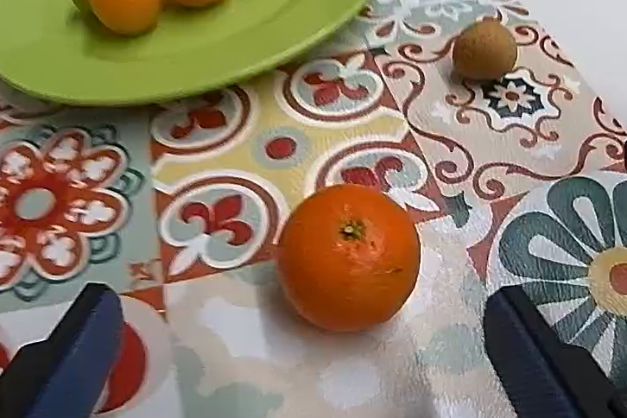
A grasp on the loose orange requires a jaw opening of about 40 millimetres.
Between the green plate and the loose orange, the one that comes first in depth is the loose orange.
